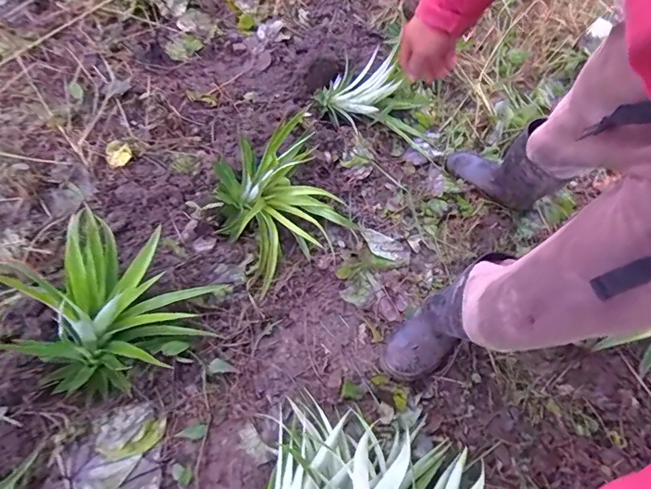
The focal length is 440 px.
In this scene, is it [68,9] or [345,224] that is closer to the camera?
[345,224]

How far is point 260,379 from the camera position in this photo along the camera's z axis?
0.917 m

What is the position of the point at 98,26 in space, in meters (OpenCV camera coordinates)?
(-0.649, -0.630, 1.335)

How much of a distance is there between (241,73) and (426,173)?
658 millimetres

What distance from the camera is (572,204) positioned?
3.987ft

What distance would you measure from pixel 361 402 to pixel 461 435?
0.684 feet

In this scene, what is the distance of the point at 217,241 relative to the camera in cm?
108.0

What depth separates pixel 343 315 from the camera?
1.002 m

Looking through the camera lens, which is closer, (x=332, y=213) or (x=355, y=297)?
(x=355, y=297)

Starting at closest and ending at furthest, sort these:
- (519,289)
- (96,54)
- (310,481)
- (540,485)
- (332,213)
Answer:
(519,289) < (310,481) < (540,485) < (332,213) < (96,54)

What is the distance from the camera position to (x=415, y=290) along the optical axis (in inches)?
40.93

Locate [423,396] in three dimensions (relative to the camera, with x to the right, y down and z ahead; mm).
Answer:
(205, 316, 904)

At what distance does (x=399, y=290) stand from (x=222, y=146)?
59.5 cm

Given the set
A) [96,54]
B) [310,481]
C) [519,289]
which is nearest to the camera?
[519,289]

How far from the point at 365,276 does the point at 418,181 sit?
349 mm

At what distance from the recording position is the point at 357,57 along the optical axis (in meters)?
1.440

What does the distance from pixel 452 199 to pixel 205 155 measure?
66.9cm

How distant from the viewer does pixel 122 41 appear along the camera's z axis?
133.2 centimetres

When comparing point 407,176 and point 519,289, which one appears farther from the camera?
point 407,176

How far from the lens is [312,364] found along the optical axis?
938 millimetres

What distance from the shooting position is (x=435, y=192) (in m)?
1.207

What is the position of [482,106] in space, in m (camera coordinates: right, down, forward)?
(0.500, -0.438, 1.364)

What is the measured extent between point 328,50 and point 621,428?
125.8 cm
